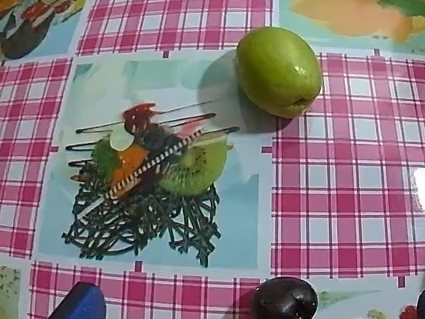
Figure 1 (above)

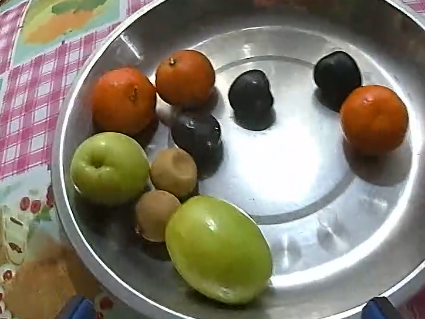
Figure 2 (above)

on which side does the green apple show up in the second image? left
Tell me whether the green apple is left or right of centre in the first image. right
